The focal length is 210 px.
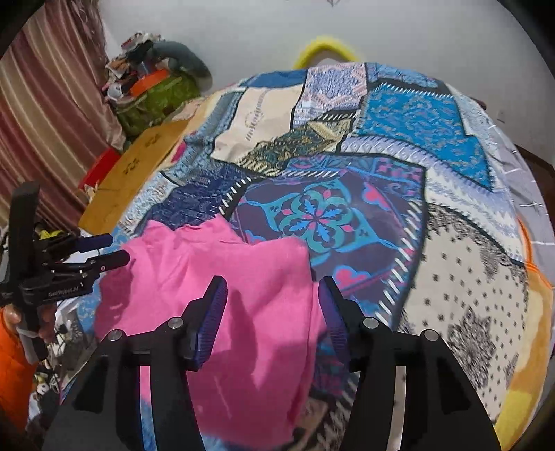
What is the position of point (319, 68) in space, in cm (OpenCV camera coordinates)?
(13.5, -45.4, 46.4)

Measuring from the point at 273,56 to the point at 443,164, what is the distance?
4.356ft

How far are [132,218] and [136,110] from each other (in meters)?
1.362

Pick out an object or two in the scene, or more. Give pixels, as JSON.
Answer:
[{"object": "orange sleeve", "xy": [14, 378]}]

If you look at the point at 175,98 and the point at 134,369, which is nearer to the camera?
the point at 134,369

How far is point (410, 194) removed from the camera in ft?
0.655

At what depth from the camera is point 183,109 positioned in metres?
0.846

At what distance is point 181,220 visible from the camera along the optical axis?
0.894ft

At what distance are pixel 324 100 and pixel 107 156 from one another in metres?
1.014

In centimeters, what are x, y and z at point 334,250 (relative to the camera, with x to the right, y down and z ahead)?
(5.4, 1.7, 17.7)

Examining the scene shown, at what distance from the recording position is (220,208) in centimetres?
25.4

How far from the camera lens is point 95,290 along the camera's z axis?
11.22 inches

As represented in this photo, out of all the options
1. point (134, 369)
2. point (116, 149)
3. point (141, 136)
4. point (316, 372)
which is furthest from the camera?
point (116, 149)

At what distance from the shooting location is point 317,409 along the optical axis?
11.3 cm

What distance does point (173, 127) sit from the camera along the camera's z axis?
26.51 inches

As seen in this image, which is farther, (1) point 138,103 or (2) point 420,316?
(1) point 138,103

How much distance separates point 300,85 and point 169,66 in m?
1.218

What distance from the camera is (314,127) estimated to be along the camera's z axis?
368 millimetres
